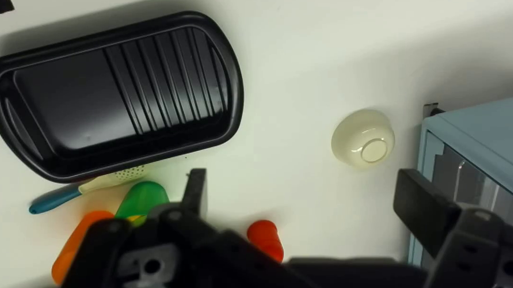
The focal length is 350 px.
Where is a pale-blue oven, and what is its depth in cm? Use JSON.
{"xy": [492, 133], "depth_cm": 37.4}
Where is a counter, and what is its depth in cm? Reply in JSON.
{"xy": [297, 35], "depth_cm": 38.9}
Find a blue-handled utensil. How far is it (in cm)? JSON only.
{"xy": [90, 184], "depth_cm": 43.1}
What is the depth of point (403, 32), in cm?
40.4
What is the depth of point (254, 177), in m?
0.47
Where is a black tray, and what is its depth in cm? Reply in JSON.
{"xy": [116, 96], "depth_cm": 39.0}
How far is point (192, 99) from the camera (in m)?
0.40
